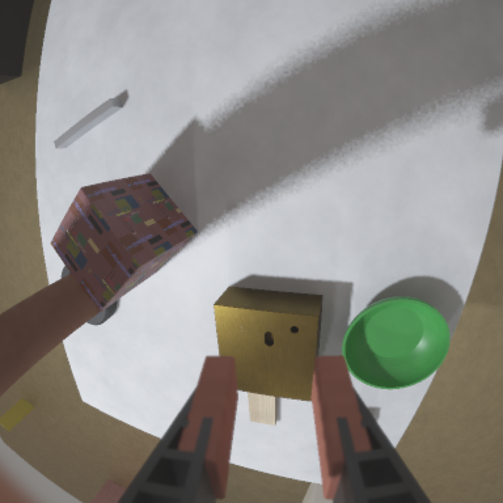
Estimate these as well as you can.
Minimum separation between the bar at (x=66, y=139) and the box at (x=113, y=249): 7.9 centimeters
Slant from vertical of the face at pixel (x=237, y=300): 1 degree
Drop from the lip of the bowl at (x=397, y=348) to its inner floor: 2.6 centimeters
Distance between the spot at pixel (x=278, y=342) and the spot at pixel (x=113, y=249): 15.9 centimeters
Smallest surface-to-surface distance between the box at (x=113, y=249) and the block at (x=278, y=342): 6.0 centimeters
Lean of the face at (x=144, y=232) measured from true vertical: 0 degrees
